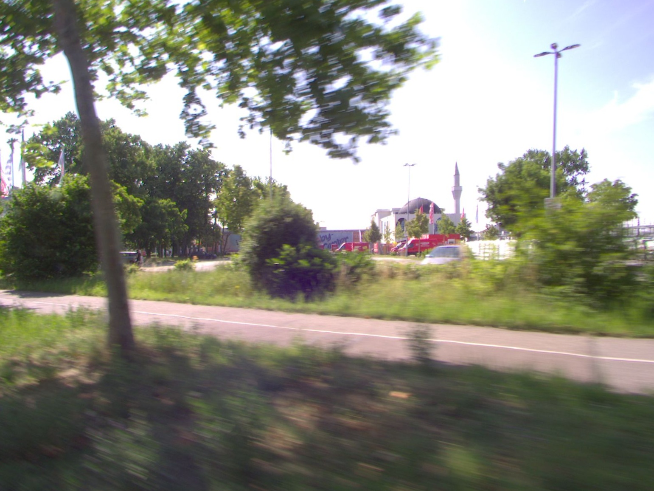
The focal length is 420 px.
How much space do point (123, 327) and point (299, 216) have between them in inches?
374

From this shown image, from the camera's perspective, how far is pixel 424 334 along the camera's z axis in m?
7.70

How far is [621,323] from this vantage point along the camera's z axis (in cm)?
764

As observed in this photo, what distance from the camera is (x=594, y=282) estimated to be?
8977 millimetres

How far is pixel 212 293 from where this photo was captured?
1365cm

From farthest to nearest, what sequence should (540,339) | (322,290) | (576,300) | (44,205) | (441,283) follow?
(44,205) > (322,290) > (441,283) > (576,300) > (540,339)

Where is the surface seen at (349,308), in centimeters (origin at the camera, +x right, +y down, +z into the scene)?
(57, 153, 1037)

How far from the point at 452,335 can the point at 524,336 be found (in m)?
1.25

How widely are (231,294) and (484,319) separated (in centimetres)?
797

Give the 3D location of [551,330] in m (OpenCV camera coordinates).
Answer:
(4.16, 1.53, 7.87)

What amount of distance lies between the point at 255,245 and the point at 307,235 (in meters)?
1.75

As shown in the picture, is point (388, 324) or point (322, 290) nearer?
point (388, 324)

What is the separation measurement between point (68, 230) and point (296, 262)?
13.1 meters

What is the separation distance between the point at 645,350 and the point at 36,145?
418 inches

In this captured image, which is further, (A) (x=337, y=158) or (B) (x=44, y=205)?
(B) (x=44, y=205)

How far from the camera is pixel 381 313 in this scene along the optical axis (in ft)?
31.7

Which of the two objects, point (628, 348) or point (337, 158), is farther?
point (628, 348)

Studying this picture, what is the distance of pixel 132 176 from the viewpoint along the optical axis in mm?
56783

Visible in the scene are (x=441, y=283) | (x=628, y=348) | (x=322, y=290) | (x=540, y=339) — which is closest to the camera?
(x=628, y=348)

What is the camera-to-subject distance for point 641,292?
8.28 metres

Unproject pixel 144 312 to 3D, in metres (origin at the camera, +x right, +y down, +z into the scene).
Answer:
(-4.87, 1.72, 10.88)

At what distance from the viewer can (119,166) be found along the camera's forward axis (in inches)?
2207

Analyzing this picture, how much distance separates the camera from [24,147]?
24.4ft
